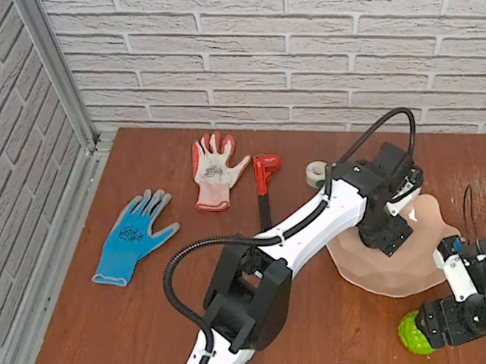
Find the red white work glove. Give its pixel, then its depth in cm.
(216, 171), 116.1 cm
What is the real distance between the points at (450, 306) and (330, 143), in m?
0.585
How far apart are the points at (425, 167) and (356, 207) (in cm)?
49.0
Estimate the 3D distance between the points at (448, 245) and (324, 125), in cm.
56.8
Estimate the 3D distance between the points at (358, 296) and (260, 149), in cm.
43.1
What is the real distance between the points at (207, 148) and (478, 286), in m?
0.724
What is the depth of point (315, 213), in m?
0.708
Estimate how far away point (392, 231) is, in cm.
93.4
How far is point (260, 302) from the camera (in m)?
0.637
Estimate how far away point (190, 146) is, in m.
1.210
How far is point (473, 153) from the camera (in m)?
1.230
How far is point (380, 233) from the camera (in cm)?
93.8
